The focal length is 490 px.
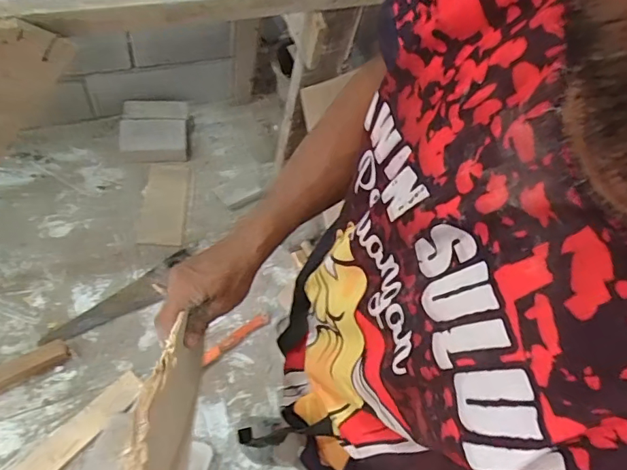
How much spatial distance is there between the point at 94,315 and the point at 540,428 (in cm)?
127.9

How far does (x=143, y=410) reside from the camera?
30.4cm

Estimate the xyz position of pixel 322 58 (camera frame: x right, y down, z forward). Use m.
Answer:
(0.019, -0.388, 1.078)

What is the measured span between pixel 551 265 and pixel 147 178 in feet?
4.667

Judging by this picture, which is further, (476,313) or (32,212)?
(32,212)

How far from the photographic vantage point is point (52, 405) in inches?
45.95

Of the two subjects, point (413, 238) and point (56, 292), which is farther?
point (56, 292)

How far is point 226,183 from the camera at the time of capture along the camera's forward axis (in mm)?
1464

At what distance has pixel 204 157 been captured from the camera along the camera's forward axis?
5.139ft

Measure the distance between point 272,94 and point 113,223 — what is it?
72.2cm

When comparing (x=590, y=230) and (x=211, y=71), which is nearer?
(x=590, y=230)

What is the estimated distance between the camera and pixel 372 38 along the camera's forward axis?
1.100 meters

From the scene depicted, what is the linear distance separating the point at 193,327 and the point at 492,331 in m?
0.353

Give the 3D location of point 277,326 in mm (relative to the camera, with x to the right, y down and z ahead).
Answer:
(-99, 253, 1360)

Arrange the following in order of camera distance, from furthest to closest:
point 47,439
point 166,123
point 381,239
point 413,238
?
1. point 166,123
2. point 47,439
3. point 381,239
4. point 413,238

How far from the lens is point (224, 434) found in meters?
1.198

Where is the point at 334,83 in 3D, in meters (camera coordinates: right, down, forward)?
(0.052, -0.368, 1.195)

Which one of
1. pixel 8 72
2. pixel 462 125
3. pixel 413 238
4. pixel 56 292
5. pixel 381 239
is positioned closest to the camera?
pixel 462 125

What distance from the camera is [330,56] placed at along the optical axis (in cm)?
108.8

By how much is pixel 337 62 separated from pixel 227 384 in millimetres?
840

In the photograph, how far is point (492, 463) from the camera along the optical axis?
0.199 metres

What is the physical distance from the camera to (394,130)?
0.315 metres

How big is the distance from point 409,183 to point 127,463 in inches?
9.71
